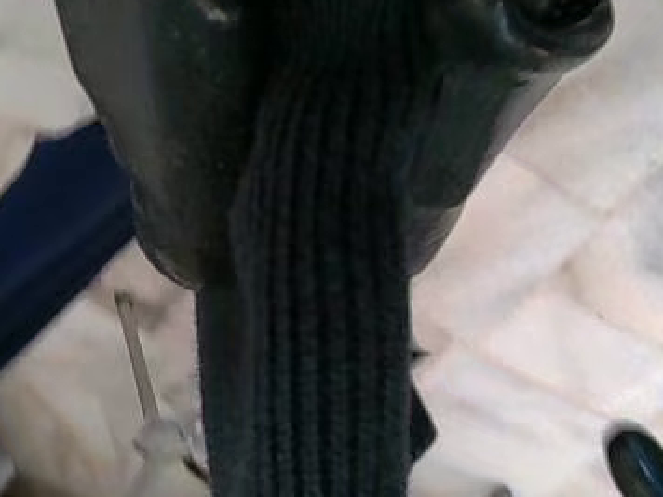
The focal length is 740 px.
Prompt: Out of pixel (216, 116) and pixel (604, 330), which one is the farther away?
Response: Pixel (604, 330).

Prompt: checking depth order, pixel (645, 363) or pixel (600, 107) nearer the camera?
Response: Pixel (600, 107).

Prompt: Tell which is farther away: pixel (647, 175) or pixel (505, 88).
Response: Pixel (647, 175).

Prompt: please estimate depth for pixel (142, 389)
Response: 99.1 cm.

